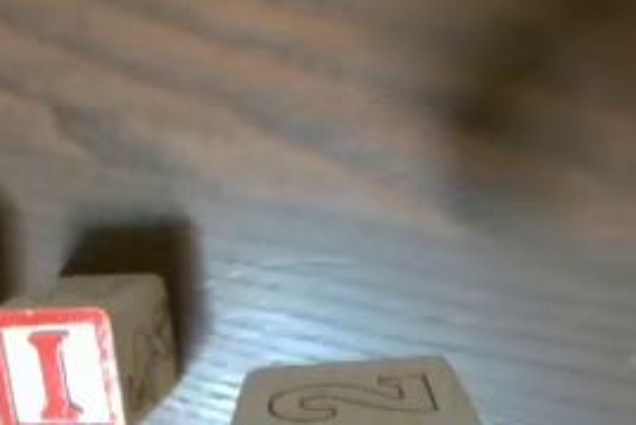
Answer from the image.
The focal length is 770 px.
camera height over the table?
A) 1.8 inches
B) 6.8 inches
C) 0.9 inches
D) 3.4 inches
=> B) 6.8 inches
